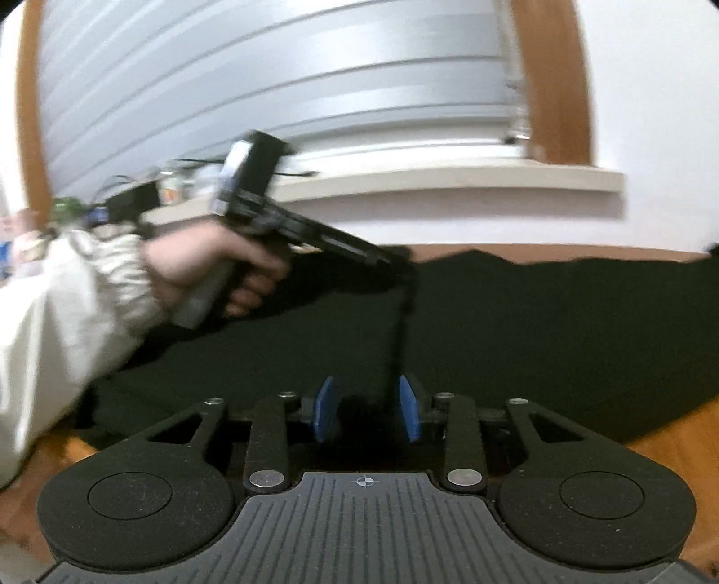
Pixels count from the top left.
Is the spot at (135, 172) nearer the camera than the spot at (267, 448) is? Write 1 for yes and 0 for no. 0
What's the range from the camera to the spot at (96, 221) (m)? 0.527 m.
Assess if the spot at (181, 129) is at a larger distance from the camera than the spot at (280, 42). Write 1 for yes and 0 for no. 1
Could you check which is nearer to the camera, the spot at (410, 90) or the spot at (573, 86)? The spot at (573, 86).
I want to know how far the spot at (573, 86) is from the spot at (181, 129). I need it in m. 0.654 m.
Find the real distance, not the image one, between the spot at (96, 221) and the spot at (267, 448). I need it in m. 0.731 m.
